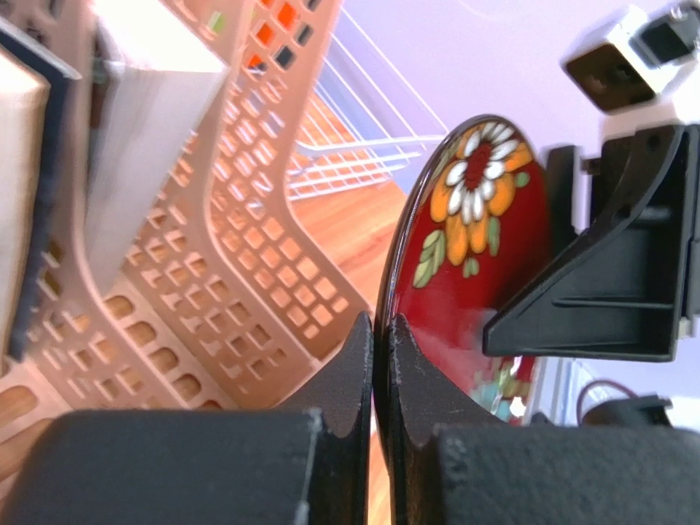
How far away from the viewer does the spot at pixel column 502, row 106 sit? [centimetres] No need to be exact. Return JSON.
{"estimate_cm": 65}
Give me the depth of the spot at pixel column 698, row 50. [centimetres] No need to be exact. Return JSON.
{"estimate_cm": 21}
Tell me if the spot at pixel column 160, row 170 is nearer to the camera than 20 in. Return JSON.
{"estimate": true}
